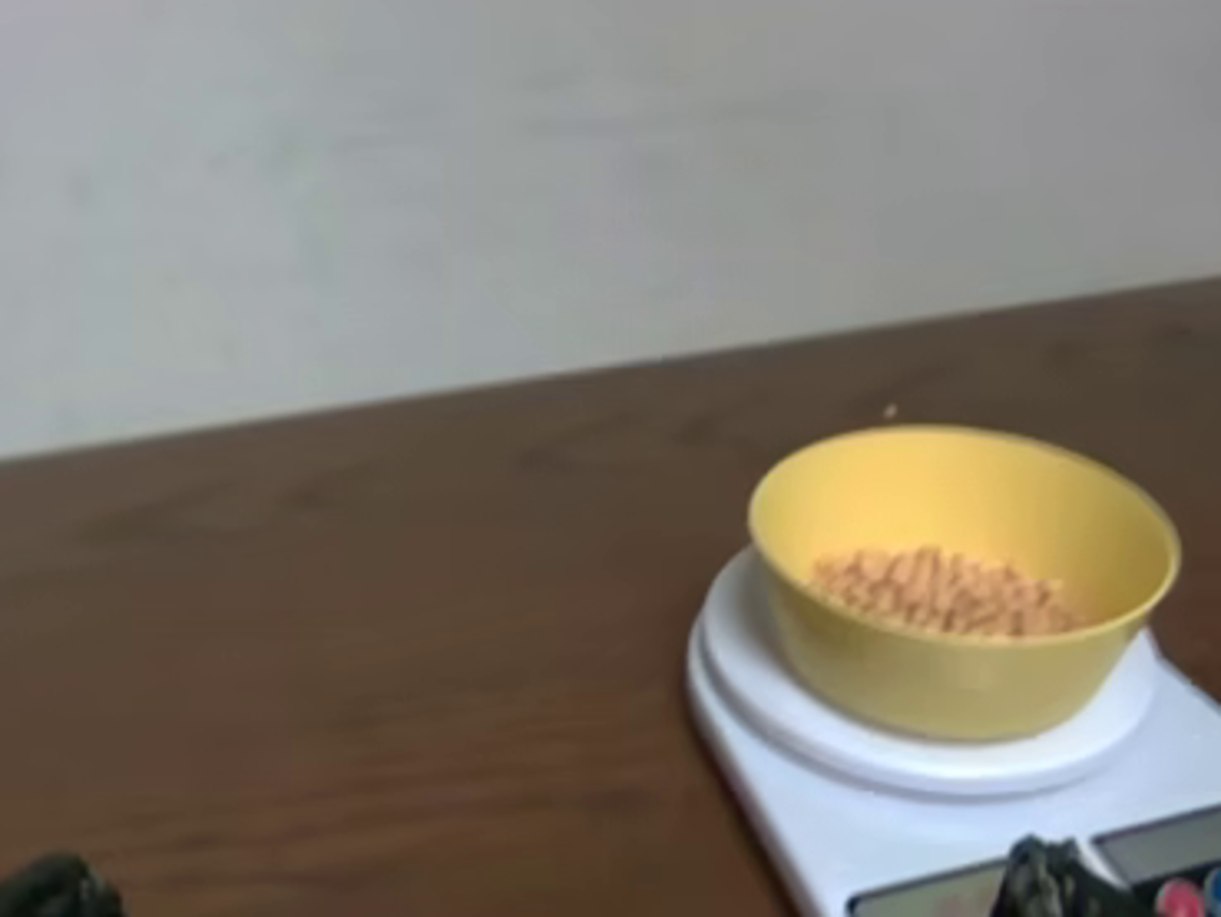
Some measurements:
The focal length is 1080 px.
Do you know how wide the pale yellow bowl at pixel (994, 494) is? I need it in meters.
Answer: 0.109
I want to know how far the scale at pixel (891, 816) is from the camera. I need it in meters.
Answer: 0.299
